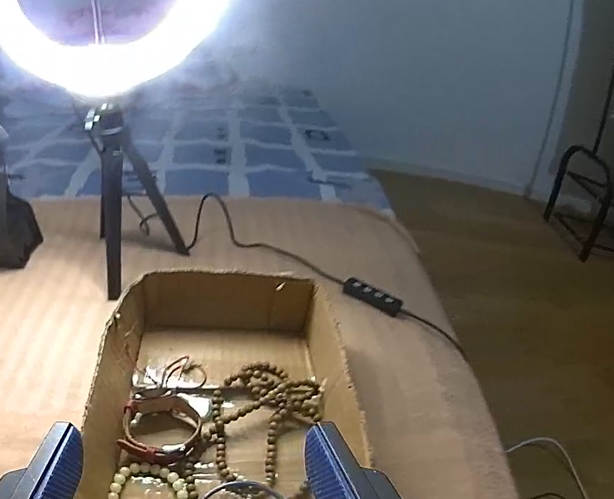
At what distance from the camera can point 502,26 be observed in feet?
5.115

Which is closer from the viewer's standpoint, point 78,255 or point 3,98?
point 78,255

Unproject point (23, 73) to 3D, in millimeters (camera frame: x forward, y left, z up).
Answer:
(959, 731, 525)

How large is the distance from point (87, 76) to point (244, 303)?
26.9cm

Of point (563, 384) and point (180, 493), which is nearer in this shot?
point (180, 493)

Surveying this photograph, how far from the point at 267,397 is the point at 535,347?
952mm

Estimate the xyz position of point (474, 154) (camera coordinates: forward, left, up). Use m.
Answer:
(1.870, -0.773, 0.439)

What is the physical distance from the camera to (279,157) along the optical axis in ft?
2.897

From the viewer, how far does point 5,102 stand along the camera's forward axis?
3.246 feet

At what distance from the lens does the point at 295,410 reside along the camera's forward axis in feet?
1.073

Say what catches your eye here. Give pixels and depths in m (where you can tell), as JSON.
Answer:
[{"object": "brown leather watch strap", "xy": [160, 434]}, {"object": "brown wooden bead necklace", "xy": [268, 399]}, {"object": "red cord pendant", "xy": [178, 373]}, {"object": "black tripod", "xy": [114, 177], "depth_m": 0.416}, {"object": "shallow cardboard box", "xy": [321, 334], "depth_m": 0.368}]

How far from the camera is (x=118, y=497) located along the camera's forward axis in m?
0.236

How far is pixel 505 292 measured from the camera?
47.83 inches

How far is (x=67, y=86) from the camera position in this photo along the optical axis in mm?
373

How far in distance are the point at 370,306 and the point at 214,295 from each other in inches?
7.16

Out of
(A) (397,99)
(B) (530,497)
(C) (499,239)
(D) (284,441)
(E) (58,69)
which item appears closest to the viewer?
(D) (284,441)

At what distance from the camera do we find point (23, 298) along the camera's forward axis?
0.400 m

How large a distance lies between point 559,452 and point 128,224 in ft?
3.002
